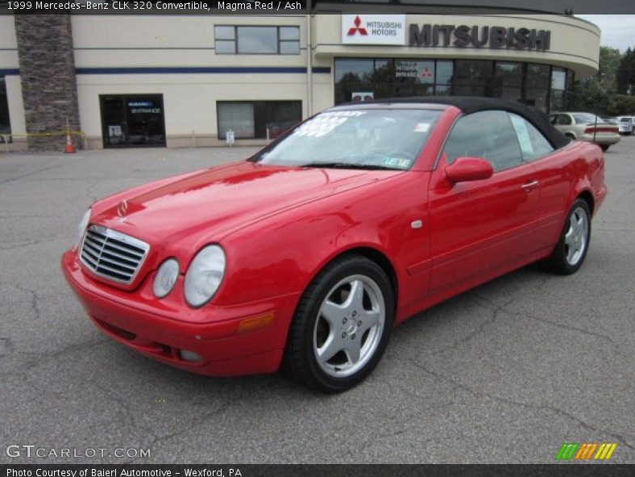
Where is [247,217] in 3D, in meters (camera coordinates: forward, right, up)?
(2.58, -0.33, 0.10)

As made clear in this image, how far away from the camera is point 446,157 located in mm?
3388

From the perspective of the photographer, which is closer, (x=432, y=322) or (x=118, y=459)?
(x=118, y=459)

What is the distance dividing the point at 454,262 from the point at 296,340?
50.5 inches

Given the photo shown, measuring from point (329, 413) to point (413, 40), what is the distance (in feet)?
83.9

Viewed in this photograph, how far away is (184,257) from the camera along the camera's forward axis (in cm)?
243

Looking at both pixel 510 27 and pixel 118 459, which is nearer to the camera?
pixel 118 459

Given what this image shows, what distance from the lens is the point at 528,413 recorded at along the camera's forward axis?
8.54ft

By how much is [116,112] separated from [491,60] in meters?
18.6

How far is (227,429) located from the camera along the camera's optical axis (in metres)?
2.49

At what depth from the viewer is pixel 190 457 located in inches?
90.6

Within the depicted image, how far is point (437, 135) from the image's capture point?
3.40 m

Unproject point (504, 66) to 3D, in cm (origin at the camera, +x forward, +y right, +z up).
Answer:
(2801, 968, 887)

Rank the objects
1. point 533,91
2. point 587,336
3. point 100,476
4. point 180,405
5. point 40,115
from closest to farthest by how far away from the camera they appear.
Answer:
point 100,476 → point 180,405 → point 587,336 → point 40,115 → point 533,91

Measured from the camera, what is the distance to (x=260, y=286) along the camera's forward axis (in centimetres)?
240

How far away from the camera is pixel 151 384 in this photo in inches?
113

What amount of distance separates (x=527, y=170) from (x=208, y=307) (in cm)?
270

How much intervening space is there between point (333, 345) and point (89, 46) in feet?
83.4

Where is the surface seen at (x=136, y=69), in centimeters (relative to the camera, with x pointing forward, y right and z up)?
(2481, -829, 775)

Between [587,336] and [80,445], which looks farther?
[587,336]

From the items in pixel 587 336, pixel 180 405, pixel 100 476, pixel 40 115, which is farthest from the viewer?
pixel 40 115

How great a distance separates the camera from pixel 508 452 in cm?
232

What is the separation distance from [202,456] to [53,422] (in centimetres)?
79
